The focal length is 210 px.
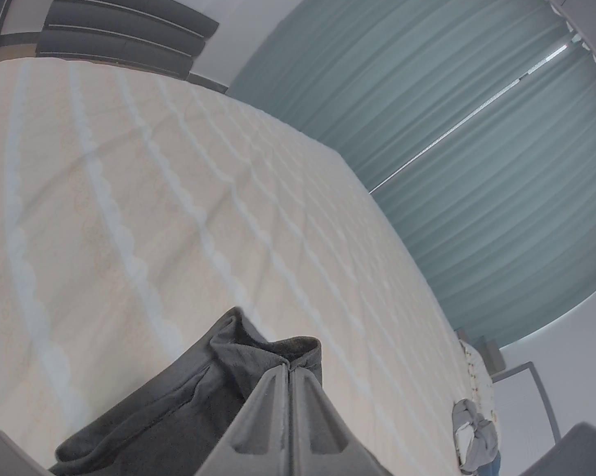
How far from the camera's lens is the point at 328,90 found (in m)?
1.45

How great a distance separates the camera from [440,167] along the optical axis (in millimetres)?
1262

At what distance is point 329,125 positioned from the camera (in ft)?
4.99

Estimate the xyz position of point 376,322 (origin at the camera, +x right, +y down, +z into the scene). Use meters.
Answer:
(0.145, 0.151, 0.355)

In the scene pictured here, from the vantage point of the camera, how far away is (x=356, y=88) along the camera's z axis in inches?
53.85

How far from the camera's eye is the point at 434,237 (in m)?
1.37

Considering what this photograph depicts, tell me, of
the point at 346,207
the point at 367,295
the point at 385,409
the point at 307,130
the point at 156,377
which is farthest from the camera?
the point at 307,130

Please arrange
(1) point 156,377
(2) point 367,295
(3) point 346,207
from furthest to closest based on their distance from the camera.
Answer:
(3) point 346,207, (2) point 367,295, (1) point 156,377

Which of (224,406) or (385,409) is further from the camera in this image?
(385,409)

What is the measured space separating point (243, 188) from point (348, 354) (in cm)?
26.8

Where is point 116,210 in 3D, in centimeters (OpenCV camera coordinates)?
(-15.2, -2.7, 14.4)

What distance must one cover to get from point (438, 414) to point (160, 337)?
2.002ft

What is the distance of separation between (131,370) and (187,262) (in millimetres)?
98

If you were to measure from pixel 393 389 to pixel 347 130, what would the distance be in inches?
62.86

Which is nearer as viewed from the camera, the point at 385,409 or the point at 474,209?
the point at 385,409

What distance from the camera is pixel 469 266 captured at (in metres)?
1.29

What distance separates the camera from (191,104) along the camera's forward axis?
1.119 feet

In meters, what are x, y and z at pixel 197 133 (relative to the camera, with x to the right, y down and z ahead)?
(-0.155, -0.169, 0.301)

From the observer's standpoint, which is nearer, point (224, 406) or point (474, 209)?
point (224, 406)

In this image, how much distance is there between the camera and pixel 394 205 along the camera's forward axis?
145.4cm

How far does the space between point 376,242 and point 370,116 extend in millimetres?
1165

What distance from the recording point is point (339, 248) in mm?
413

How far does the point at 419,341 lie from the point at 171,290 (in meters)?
0.60
